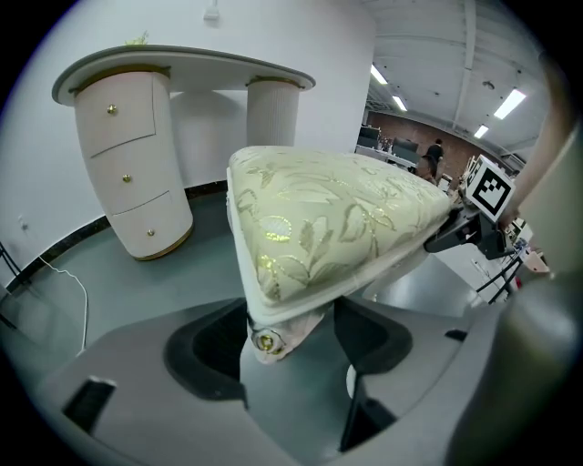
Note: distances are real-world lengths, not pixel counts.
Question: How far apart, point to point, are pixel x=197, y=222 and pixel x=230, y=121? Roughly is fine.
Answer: 28 inches

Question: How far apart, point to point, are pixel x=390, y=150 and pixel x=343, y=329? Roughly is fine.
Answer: 157 inches

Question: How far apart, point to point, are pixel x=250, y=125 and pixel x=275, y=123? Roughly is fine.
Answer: 6 inches

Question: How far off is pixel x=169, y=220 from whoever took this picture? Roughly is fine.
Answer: 18 inches

